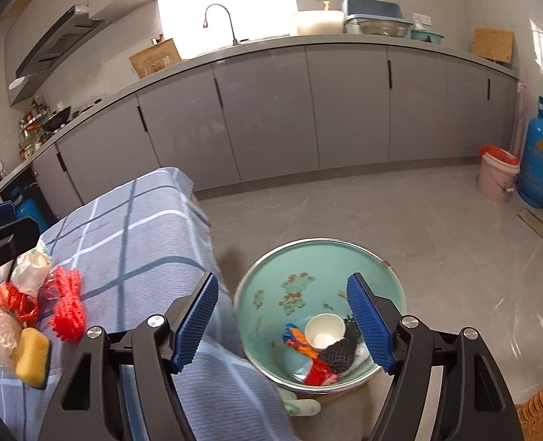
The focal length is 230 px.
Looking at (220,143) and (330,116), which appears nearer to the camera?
(330,116)

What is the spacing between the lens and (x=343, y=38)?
74.3 centimetres

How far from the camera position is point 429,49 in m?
0.702

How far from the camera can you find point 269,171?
1.188 m

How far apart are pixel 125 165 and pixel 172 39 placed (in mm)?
868

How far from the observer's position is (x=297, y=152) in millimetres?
1120

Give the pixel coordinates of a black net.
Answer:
(339,350)

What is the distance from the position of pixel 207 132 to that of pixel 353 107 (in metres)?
0.724

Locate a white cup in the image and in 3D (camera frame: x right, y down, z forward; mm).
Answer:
[325, 331], at (93, 198, 364)

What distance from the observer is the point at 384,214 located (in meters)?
0.944

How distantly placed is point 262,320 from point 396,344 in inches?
12.50

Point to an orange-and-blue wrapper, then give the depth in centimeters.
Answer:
(299, 340), 38.5 centimeters

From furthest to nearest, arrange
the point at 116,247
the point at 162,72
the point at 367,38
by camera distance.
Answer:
the point at 162,72
the point at 367,38
the point at 116,247

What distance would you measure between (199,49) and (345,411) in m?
1.925

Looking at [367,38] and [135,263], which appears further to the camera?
[367,38]

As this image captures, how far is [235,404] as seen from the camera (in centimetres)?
11.6

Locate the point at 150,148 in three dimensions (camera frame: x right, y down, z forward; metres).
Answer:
(-0.659, -0.387, 1.079)

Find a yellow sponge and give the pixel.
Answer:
(32, 351)

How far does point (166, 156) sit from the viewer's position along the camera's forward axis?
1115 millimetres

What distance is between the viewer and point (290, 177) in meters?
1.224

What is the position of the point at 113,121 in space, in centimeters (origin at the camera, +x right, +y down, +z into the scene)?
(-87.8, -54.1, 95.9)
